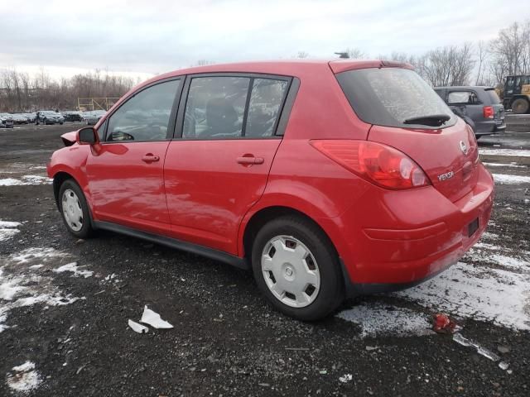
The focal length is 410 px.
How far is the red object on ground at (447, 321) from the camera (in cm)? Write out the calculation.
Endpoints: (432, 326), (458, 326)
True size ≈ 16.5 cm
Size in pixels = 458 - 432 = 26 px
Distance from the camera = focal length × true size / size in pixels = 410 × 16.5 / 26 = 260.2 cm
